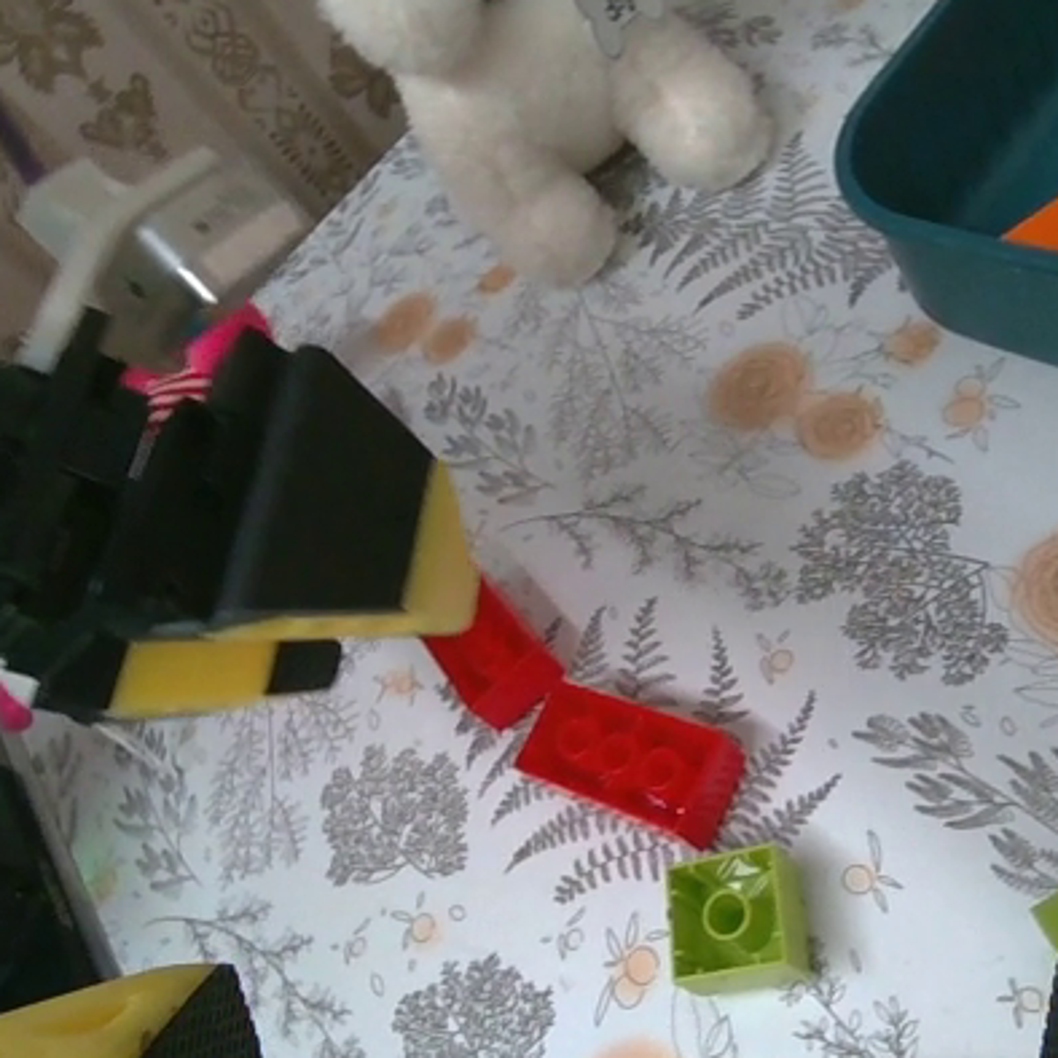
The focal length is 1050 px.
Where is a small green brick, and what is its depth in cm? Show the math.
Pixel: (734, 903)
Edge pixels: (728, 851), (745, 990)
Size in the image = sqrt((745 - 728)**2 + (990 - 851)**2) = 140 px
True size ~ 3.5 cm
Distance from the camera = focal length * true size / size in the image = 1050 * 3.5 / 140 = 26.2 cm
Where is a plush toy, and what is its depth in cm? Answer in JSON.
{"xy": [533, 71], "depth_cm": 41.0}
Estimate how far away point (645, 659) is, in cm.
35.0
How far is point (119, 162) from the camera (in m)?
0.598
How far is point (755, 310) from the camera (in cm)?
40.9
